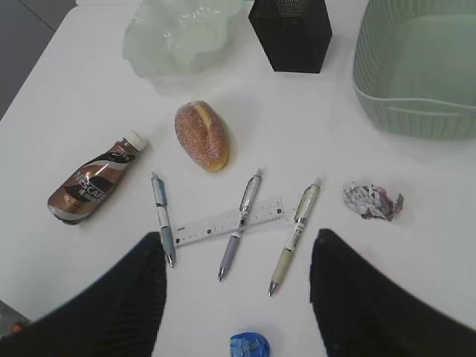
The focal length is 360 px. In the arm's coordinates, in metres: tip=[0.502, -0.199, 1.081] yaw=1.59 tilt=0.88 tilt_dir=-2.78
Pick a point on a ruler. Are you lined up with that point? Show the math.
Ruler: at (266, 211)
Where the gripper would land if it went straight down: (344, 289)
Error right in the picture ~ -0.078 m
Error up in the picture ~ 0.091 m
Picture right, in the arm's axes = (cos(yaw), sin(yaw)) = (cos(1.59), sin(1.59)) = (-0.019, 1.000)
Picture up, in the arm's axes = (-sin(yaw), cos(yaw)) = (-1.000, -0.019)
Move = error right * picture right + error up * picture up = -0.078 * (-0.019, 1.000) + 0.091 * (-1.000, -0.019) = (-0.090, -0.080) m
Goal = tip + move = (0.502, -0.199) + (-0.090, -0.080) = (0.412, -0.279) m
Length of the move = sqrt((-0.090)**2 + (-0.080)**2) = 0.120 m
Lined up (within 0.02 m)? 0.120 >= 0.02, so no
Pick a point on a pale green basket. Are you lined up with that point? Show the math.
Pale green basket: at (413, 74)
Where the gripper would land if it went straight down: (344, 289)
Error right in the picture ~ 0.114 m
Error up in the picture ~ 0.249 m
Picture right, in the arm's axes = (cos(yaw), sin(yaw)) = (cos(1.59), sin(1.59)) = (-0.019, 1.000)
Picture up, in the arm's axes = (-sin(yaw), cos(yaw)) = (-1.000, -0.019)
Move = error right * picture right + error up * picture up = 0.114 * (-0.019, 1.000) + 0.249 * (-1.000, -0.019) = (-0.251, 0.109) m
Goal = tip + move = (0.502, -0.199) + (-0.251, 0.109) = (0.251, -0.090) m
Length of the move = sqrt((-0.251)**2 + 0.109**2) = 0.274 m
Lined up (within 0.02 m)? 0.274 >= 0.02, so no
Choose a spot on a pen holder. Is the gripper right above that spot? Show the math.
Pen holder: at (293, 30)
Where the gripper would land if it went straight down: (344, 289)
Error right in the picture ~ -0.015 m
Error up in the picture ~ 0.299 m
Picture right, in the arm's axes = (cos(yaw), sin(yaw)) = (cos(1.59), sin(1.59)) = (-0.019, 1.000)
Picture up, in the arm's axes = (-sin(yaw), cos(yaw)) = (-1.000, -0.019)
Move = error right * picture right + error up * picture up = -0.015 * (-0.019, 1.000) + 0.299 * (-1.000, -0.019) = (-0.299, -0.021) m
Goal = tip + move = (0.502, -0.199) + (-0.299, -0.021) = (0.203, -0.220) m
Length of the move = sqrt((-0.299)**2 + (-0.021)**2) = 0.300 m
Lined up (within 0.02 m)? 0.300 >= 0.02, so no
